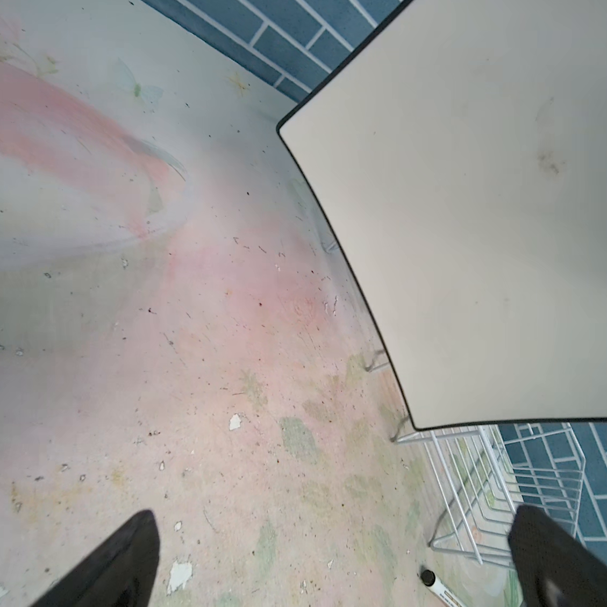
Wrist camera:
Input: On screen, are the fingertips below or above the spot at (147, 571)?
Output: above
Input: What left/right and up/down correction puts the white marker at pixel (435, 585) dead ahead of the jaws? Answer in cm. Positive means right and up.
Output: [+10.9, -31.4]
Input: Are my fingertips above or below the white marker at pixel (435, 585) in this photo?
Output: above
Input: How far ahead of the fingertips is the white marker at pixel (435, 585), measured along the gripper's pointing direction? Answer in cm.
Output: 15.5
